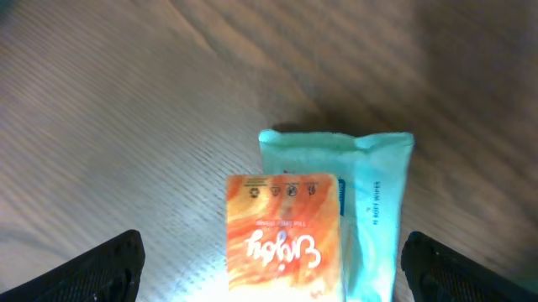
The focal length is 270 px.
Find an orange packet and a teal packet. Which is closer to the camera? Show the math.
Orange packet: pixel (284, 260), depth ≈ 11.4 cm
Teal packet: pixel (366, 159), depth ≈ 13.9 cm
Comparison: 11.4 < 13.9
Closer: orange packet
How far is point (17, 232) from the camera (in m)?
0.21
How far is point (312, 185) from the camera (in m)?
0.12
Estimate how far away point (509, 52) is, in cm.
15.5
